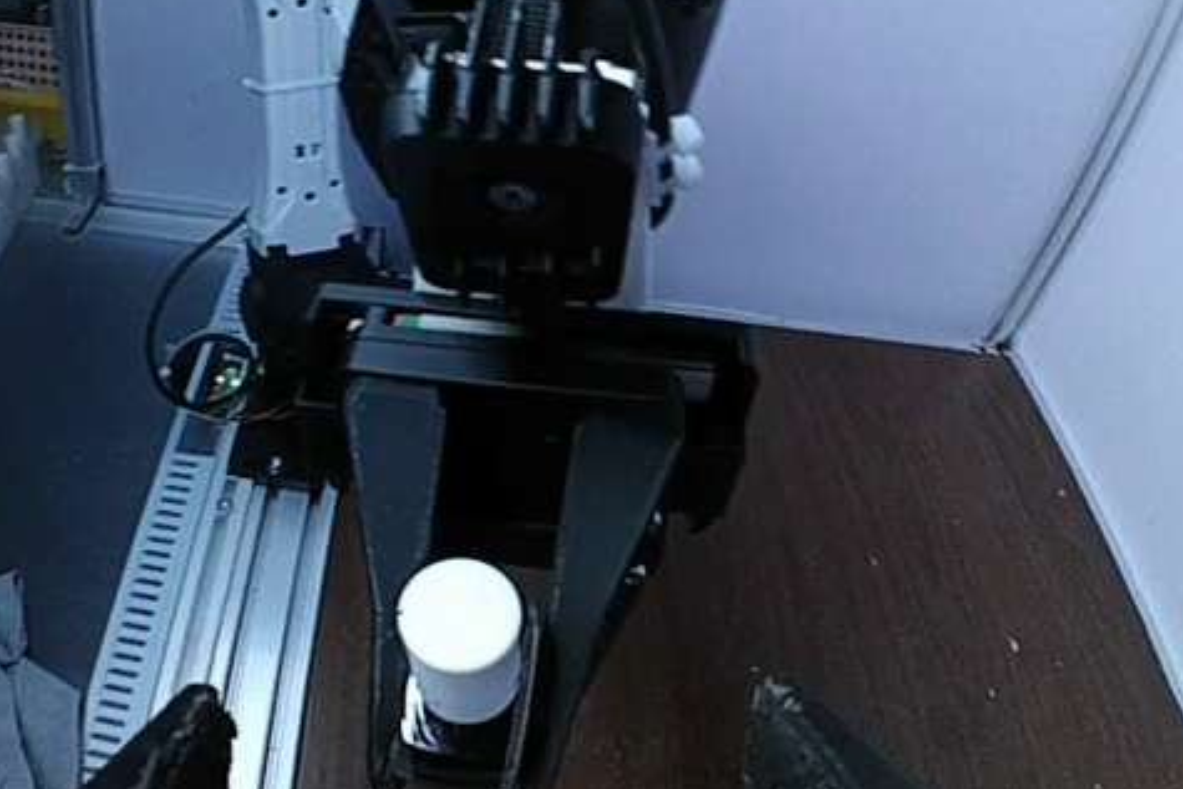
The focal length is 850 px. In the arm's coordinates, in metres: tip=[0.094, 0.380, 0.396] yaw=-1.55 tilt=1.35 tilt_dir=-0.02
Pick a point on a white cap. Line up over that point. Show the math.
White cap: pixel (457, 603)
Where the gripper would land: below the image
Offset right in the image: about -0.005 m
Offset up in the image: about 0.015 m
Image right, in the arm's axes = (cos(yaw), sin(yaw)) = (cos(-1.55), sin(-1.55)) = (0.021, -1.000)
Image up, in the arm's axes = (-sin(yaw), cos(yaw)) = (1.000, 0.021)
Move = offset right * image right + offset up * image up = -0.005 * (0.021, -1.000) + 0.015 * (1.000, 0.021) = (0.015, 0.005) m
Target = tip + move = (0.094, 0.380) + (0.015, 0.005) = (0.109, 0.385) m
Length of the move = sqrt(0.015^2 + 0.005^2) = 0.016 m
Lined up to begin with (within 0.02 m)? 0.016 < 0.02, so yes
